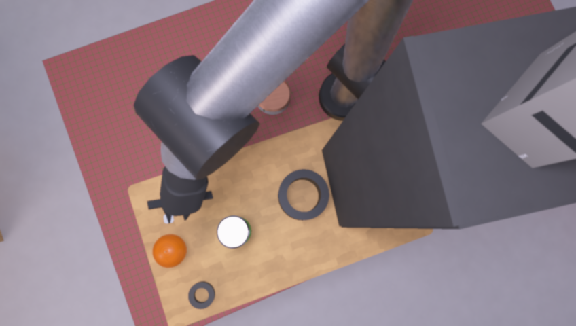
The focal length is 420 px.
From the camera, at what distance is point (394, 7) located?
0.42 m

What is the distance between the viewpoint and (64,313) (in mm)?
1633

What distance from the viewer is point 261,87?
37.9cm

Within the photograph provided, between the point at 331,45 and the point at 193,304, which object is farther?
the point at 331,45

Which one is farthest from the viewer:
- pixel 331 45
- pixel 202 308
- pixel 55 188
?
pixel 55 188

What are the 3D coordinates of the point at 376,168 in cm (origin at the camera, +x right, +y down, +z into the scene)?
(12.2, 0.8, 57.8)

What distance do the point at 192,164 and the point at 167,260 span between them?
1.744 feet

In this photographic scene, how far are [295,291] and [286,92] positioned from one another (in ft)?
3.25

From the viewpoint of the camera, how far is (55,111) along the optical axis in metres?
1.75

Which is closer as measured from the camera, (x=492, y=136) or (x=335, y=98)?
(x=492, y=136)

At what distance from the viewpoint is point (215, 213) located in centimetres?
96.0

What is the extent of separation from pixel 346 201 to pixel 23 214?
1.46m

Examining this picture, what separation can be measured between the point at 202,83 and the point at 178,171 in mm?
125

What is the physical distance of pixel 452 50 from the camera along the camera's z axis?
403 millimetres

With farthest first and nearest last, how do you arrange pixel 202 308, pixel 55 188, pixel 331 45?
pixel 55 188, pixel 331 45, pixel 202 308

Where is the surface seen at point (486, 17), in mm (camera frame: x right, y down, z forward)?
(508, -373, 1070)

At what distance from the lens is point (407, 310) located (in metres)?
1.70

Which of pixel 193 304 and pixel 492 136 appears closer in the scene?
pixel 492 136

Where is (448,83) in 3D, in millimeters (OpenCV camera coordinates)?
(153, -75, 398)

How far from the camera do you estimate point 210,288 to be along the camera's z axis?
91.6cm

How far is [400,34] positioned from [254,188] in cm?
53.2

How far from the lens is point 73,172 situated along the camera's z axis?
171.5 centimetres

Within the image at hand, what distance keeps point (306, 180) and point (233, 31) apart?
2.095 feet
